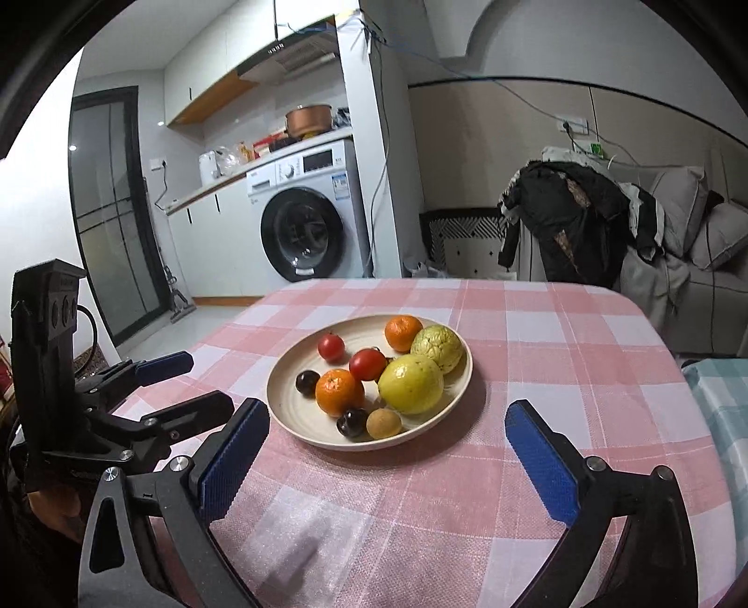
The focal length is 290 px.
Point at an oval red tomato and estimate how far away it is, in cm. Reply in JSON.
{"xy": [367, 364], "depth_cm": 22.9}
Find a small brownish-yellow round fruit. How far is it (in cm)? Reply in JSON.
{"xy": [383, 423], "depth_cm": 19.8}
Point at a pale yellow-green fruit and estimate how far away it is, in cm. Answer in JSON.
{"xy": [411, 383], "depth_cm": 20.6}
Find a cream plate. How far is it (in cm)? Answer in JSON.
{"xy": [299, 414], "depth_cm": 24.7}
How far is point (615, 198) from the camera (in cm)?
62.7
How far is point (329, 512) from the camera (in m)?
0.161
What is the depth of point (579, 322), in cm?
31.2
